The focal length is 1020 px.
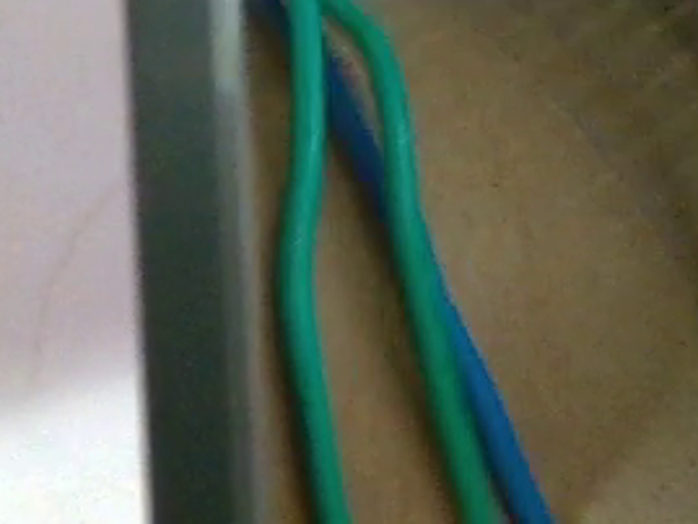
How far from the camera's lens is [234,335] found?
33 millimetres

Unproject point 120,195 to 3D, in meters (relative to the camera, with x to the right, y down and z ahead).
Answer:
(-0.126, -0.036, 0.561)

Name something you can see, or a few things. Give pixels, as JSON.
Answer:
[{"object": "cardboard core", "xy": [660, 263]}]

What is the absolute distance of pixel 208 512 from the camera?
0.105 feet

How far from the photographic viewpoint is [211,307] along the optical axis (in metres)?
0.033

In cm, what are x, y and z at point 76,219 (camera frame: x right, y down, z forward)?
(-14.3, -2.3, 52.7)

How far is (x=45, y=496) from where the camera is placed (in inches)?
19.07

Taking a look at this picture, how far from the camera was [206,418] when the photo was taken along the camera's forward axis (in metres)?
0.032

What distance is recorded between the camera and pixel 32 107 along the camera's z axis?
1.668 feet

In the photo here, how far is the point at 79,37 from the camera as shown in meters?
0.546

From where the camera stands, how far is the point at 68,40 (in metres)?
0.537
